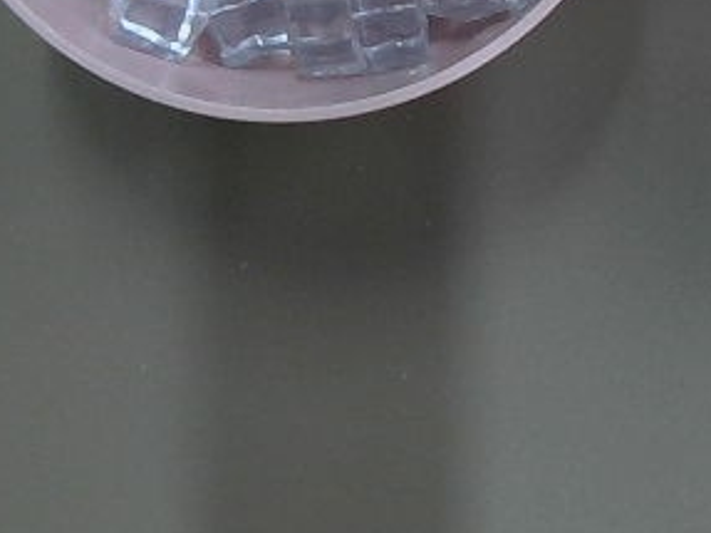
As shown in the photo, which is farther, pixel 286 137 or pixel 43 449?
pixel 43 449

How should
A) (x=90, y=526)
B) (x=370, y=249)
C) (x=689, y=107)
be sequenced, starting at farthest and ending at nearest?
(x=90, y=526), (x=370, y=249), (x=689, y=107)

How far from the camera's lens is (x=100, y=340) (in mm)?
418

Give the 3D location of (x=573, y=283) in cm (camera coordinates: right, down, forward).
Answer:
(7.3, 0.6, 38.4)

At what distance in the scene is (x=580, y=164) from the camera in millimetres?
381

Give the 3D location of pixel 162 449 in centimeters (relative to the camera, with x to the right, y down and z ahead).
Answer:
(-6.5, 6.2, 41.7)

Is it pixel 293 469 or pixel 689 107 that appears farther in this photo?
pixel 293 469

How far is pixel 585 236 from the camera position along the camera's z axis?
0.382 metres

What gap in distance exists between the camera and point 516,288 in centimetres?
38.8

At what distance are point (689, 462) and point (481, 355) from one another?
0.258 ft

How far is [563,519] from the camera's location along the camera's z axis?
391mm

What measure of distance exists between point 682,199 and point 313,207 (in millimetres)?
126

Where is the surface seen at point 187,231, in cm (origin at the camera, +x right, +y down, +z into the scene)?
(-5.7, -1.2, 40.9)

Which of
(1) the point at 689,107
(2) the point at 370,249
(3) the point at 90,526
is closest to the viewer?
(1) the point at 689,107

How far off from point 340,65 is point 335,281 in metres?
0.085

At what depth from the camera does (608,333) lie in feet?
1.258

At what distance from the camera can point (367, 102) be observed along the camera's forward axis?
0.302 metres

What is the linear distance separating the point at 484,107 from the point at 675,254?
0.082 metres

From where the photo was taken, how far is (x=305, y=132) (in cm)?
39.8

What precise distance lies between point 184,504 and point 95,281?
0.083 meters

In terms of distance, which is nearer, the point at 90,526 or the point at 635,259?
the point at 635,259

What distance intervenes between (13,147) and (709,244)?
243 millimetres

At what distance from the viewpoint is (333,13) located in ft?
1.120
